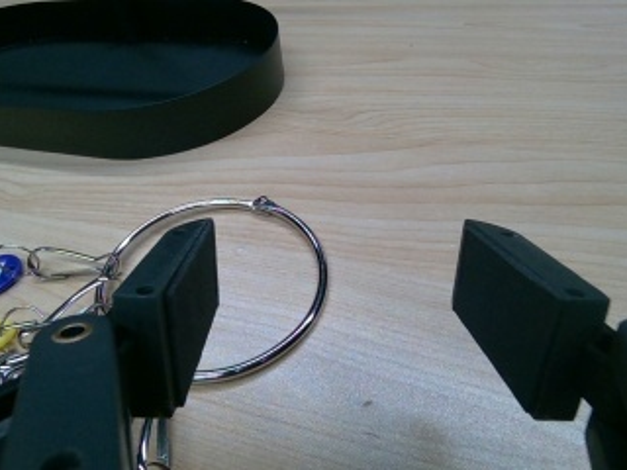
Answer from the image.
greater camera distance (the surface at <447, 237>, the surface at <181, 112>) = The surface at <181, 112>
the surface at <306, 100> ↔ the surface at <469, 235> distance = 183 mm
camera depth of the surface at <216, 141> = 231 mm
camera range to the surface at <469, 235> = 94 mm
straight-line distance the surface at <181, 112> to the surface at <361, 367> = 152 mm
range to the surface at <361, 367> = 134 mm
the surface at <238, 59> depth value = 299 mm
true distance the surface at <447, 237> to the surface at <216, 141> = 133 mm
